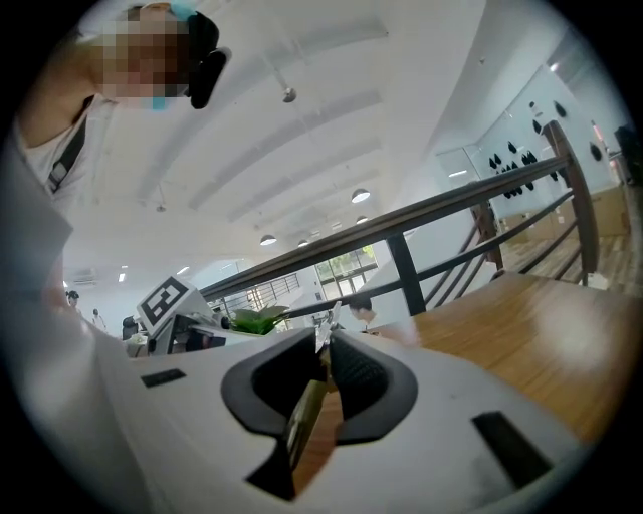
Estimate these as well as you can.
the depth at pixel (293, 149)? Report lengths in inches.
125.3 in

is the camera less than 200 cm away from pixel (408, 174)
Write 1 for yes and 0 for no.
0

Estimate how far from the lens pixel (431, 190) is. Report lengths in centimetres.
284.4 cm

